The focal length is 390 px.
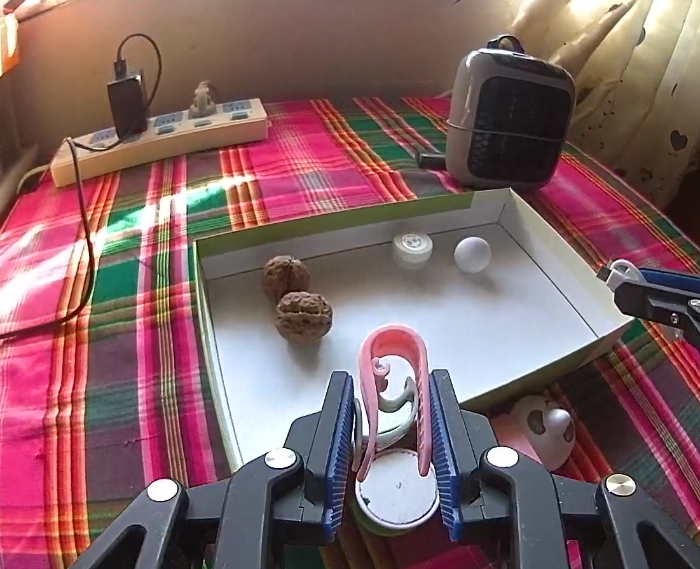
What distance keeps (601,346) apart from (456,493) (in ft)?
0.609

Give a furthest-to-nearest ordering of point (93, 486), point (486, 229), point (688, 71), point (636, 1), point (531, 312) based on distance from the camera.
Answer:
point (688, 71) > point (636, 1) > point (486, 229) > point (531, 312) > point (93, 486)

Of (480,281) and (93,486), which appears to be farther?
(480,281)

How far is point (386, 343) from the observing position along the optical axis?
12.3 cm

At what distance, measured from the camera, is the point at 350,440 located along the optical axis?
0.100m

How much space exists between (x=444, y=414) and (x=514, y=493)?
0.106 ft

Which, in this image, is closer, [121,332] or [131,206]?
[121,332]

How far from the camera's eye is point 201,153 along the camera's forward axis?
377 mm

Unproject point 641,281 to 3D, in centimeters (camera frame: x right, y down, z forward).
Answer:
(14.7, -0.2, 16.0)

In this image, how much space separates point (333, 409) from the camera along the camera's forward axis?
94 millimetres

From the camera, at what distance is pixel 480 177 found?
0.335m

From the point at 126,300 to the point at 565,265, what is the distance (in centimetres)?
30.5

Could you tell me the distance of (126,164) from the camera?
0.356 m

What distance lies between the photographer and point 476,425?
86 millimetres

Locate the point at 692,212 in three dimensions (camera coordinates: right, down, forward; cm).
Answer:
(89.8, -19.4, 73.3)

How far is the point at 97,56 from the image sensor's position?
1.293 ft

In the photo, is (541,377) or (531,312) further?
(531,312)

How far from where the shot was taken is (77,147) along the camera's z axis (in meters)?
0.348

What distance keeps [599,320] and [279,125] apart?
0.390 m

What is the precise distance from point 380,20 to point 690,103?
709 mm

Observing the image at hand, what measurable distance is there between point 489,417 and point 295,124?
38.7 cm

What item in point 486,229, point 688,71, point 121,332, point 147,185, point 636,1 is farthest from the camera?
point 688,71

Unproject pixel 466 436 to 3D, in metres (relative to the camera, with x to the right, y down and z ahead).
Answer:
(0.026, 0.035, 0.082)
